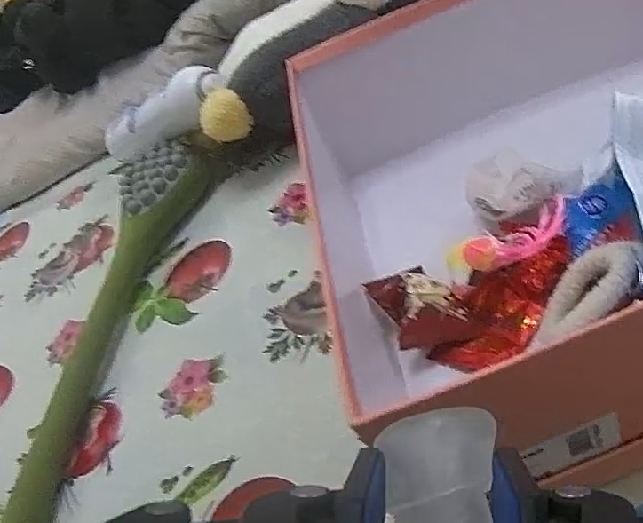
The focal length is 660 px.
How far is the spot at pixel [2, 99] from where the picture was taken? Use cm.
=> 99.8
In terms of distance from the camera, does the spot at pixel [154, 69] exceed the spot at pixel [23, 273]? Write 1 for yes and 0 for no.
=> 1
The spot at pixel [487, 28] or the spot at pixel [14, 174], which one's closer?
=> spot at pixel [487, 28]
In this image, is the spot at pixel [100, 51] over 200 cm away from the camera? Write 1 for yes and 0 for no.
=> 0
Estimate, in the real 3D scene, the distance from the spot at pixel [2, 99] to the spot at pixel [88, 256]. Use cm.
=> 52.2
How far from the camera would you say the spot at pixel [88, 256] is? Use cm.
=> 66.3
